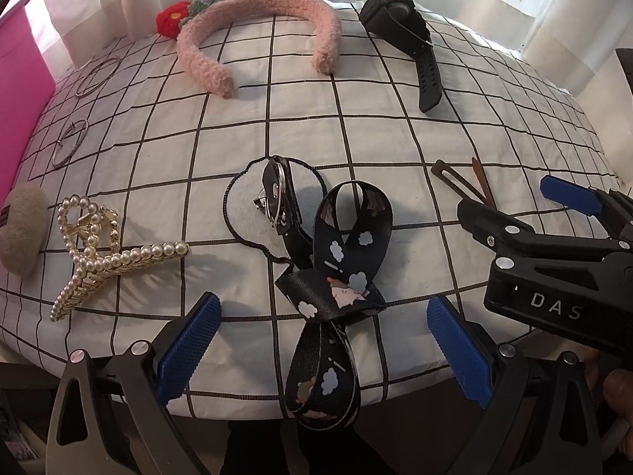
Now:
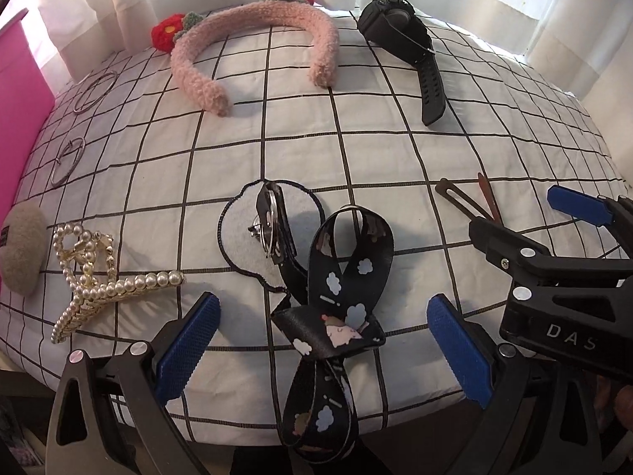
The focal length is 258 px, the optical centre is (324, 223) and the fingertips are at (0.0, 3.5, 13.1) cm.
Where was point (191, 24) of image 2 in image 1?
[196, 11]
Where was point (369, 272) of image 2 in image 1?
[369, 244]
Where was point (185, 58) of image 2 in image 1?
[191, 43]
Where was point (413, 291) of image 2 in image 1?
[410, 264]
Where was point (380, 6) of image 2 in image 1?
out of view
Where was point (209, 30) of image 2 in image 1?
[215, 17]
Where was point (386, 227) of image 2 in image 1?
[385, 201]
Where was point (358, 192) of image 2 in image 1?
[358, 171]
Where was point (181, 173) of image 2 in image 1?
[186, 151]
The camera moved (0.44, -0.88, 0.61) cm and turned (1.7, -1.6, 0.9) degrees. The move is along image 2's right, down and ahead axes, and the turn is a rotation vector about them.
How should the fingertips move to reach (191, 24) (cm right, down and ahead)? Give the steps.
In image 1: (196, 11)
Lens distortion: too large to triangulate
Depth by eye ≈ 16.2 cm
Right of the camera ≈ -12.4 cm
Down from the camera ≈ -18.5 cm
Offset = (right, down, depth) - fingertips = (-12.4, -18.5, 16.2) - (0.0, 3.5, 13.1) = (-12.4, -22.0, 3.1) cm
Would the fingertips close on that exact spot? no
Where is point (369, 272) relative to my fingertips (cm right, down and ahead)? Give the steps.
In image 1: (369, 244)
Lens distortion: small
With the camera's turn undone = (369, 244) rotated by (-1.7, 1.6, -0.9) degrees = (377, 251)
Parallax in y = 251 - 272 = -21 px
Pixels from centre = 251 - 223 = 28 px
Depth = (focal length · move down - pixels from centre · move ahead) / parallax = (258 · (-0.88) - 28 · 0.61) / (-21) = (-227.04 - 17.08) / (-21) = -244.12 / (-21) = 11.6 cm
Right of the camera = (x - centre x) · depth / focal length = (369 - 324) · 11.6 / 258 = 2.0 cm
Down from the camera = (y - centre y) · depth / focal length = (272 - 223) · 11.6 / 258 = 2.2 cm
Offset = (right, down, depth) - fingertips = (2.0, 2.2, 11.6) - (0.0, 3.5, 13.1) = (2.0, -1.3, -1.5) cm
Would the fingertips close on that exact spot? maybe
